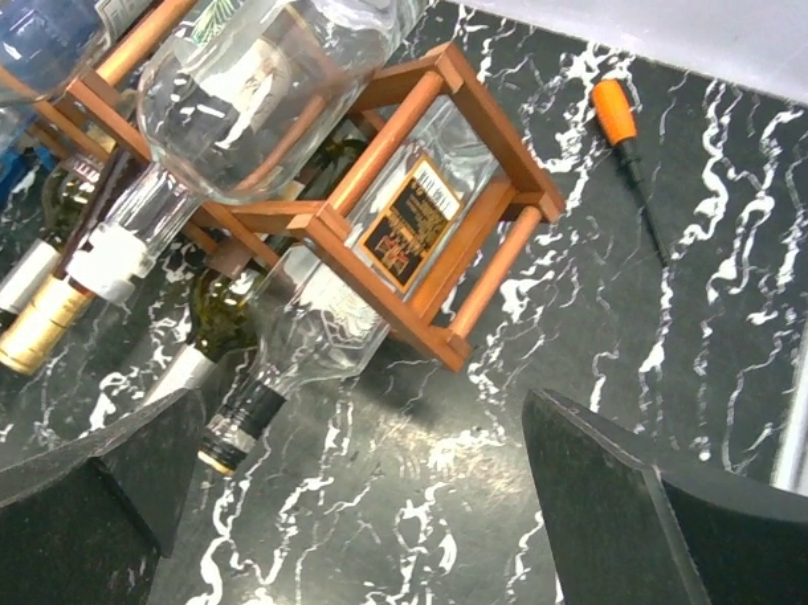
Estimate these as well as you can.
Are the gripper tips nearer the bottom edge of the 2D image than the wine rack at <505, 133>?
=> yes
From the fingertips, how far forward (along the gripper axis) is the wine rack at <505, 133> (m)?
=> 0.207 m
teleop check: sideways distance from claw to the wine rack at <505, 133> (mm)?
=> right: 81 mm
